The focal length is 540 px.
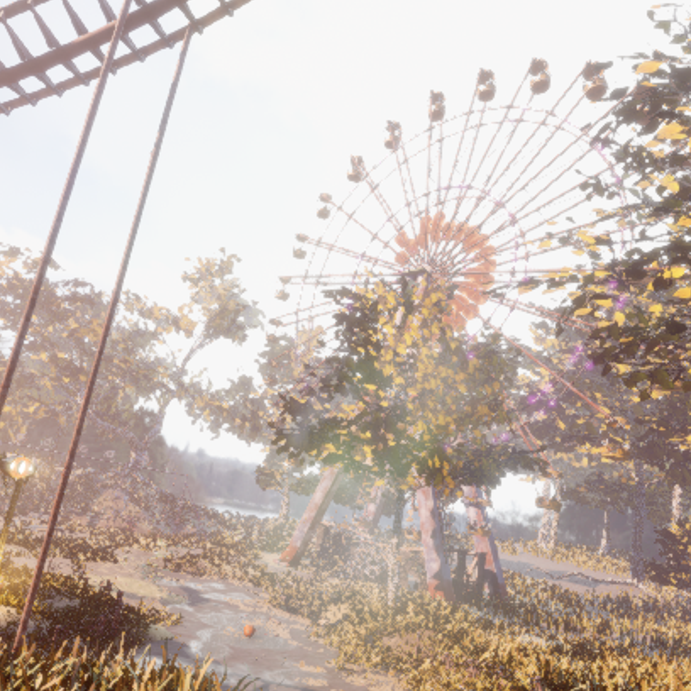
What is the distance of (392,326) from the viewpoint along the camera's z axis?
30.7 metres

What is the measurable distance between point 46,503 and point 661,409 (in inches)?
2426

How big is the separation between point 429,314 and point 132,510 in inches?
1619

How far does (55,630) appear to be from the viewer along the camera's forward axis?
13.8 m

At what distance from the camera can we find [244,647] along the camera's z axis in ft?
66.6

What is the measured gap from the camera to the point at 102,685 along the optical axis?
28.4 feet

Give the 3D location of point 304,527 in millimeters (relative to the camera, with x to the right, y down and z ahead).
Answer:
(-3662, 15679, 45519)

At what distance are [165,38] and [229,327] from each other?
5597 centimetres

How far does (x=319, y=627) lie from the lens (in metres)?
26.2

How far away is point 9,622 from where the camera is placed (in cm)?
1370

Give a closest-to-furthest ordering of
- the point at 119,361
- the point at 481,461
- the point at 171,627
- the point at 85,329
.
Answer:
the point at 171,627 < the point at 481,461 < the point at 85,329 < the point at 119,361

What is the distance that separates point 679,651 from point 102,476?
55216mm

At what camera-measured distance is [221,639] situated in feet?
68.2

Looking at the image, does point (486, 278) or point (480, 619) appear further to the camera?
point (486, 278)

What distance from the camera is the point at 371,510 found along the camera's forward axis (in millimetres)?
51058

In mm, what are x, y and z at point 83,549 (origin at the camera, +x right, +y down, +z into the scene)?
(-16128, 12600, 31686)

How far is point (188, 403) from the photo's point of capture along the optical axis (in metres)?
77.6

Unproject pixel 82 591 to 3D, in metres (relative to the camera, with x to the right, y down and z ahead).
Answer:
(-10.49, 9.82, 20.40)

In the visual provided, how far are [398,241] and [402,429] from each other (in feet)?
109

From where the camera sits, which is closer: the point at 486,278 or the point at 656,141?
the point at 656,141

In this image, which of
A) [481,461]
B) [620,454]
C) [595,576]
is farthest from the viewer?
[595,576]

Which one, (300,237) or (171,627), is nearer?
(171,627)

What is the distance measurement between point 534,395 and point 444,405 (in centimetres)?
3839
